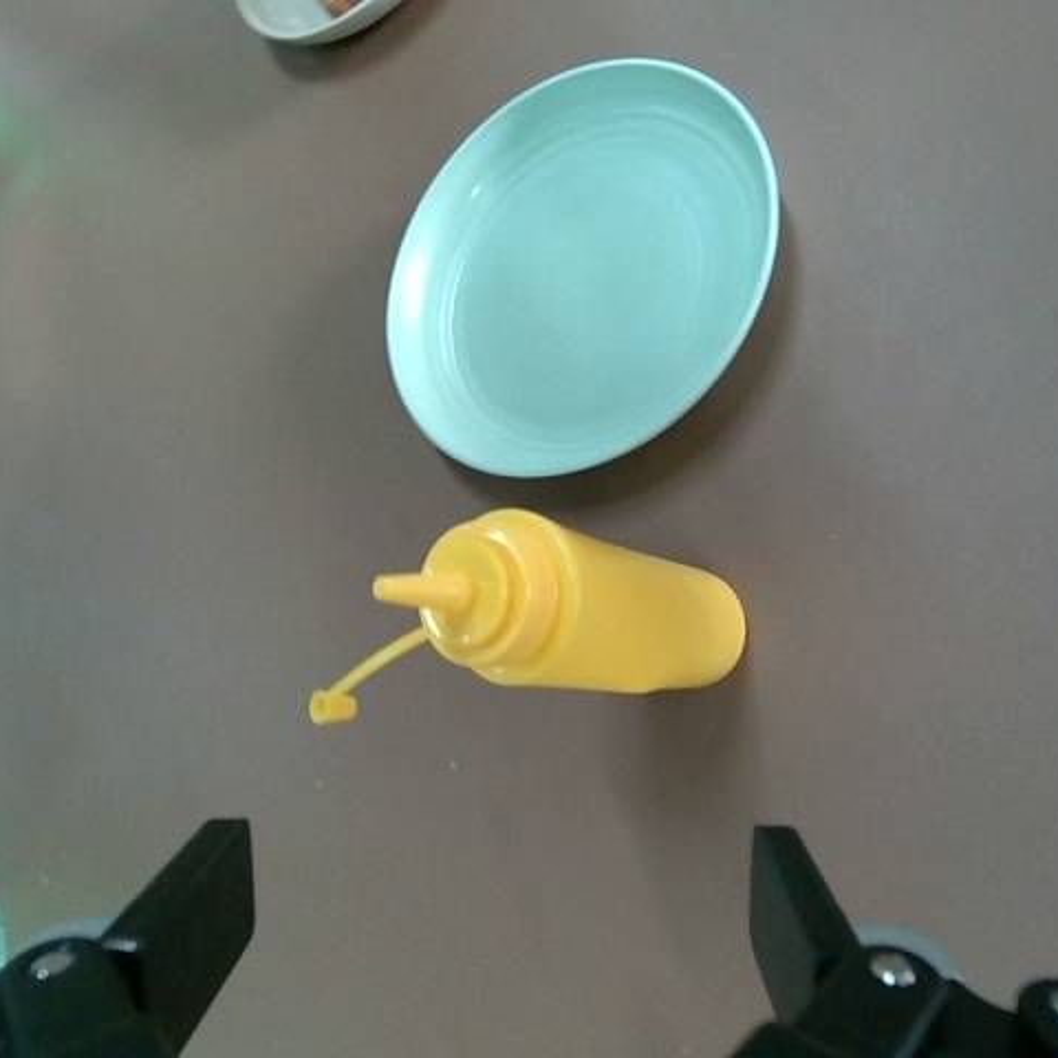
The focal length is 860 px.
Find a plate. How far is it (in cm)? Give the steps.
Pixel: (587, 254)
Edges: (421, 430), (744, 107)
Span in pixels = sqrt((744 - 421)^2 + (430 - 107)^2) = 457 px
Physical span: about 19.9 cm
Distance from the camera = focal length * physical span / span in pixels = 860 * 19.9 / 457 = 37.4 cm
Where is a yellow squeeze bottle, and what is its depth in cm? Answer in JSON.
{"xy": [538, 605], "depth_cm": 20.5}
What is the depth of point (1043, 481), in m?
0.293
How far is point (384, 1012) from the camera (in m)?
0.380
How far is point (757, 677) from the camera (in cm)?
32.9
